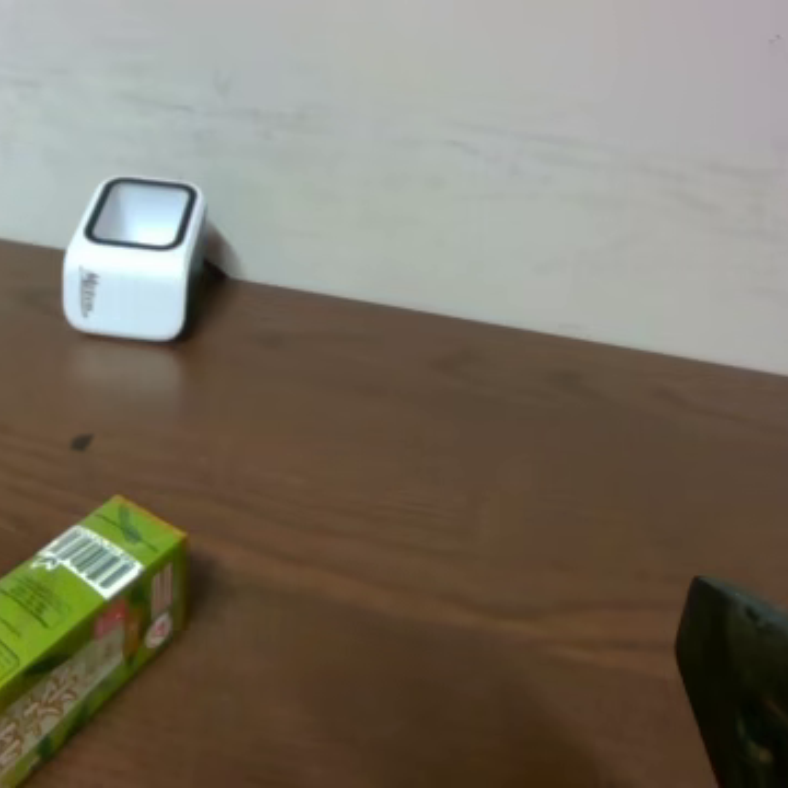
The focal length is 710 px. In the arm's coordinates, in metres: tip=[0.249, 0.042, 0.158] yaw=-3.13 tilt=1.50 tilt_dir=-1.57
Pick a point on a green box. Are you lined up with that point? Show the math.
Green box: pixel (73, 622)
Where the gripper would land if it went straight down: below the image
Error right in the image ~ -0.066 m
Error up in the image ~ 0.097 m
Image right, in the arm's axes = (cos(yaw), sin(yaw)) = (cos(-3.13), sin(-3.13)) = (-1.000, -0.012)
Image up, in the arm's axes = (-sin(yaw), cos(yaw)) = (0.012, -1.000)
Move = error right * image right + error up * image up = -0.066 * (-1.000, -0.012) + 0.097 * (0.012, -1.000) = (0.067, -0.096) m
Target = tip + move = (0.249, 0.042) + (0.067, -0.096) = (0.316, -0.054) m
Distance to move = sqrt(0.067**2 + (-0.096)**2) = 0.117 m
Lined up (within 0.02 m)? 0.117 >= 0.02, so no
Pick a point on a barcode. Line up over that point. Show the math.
Barcode: pixel (90, 557)
Where the gripper would land if it went straight down: below the image
Error right in the image ~ -0.068 m
Error up in the image ~ 0.125 m
Image right, in the arm's axes = (cos(yaw), sin(yaw)) = (cos(-3.13), sin(-3.13)) = (-1.000, -0.012)
Image up, in the arm's axes = (-sin(yaw), cos(yaw)) = (0.012, -1.000)
Move = error right * image right + error up * image up = -0.068 * (-1.000, -0.012) + 0.125 * (0.012, -1.000) = (0.070, -0.124) m
Target = tip + move = (0.249, 0.042) + (0.070, -0.124) = (0.319, -0.082) m
Distance to move = sqrt(0.070**2 + (-0.124)**2) = 0.142 m
Already lined up (within 0.02 m)? 0.142 >= 0.02, so no
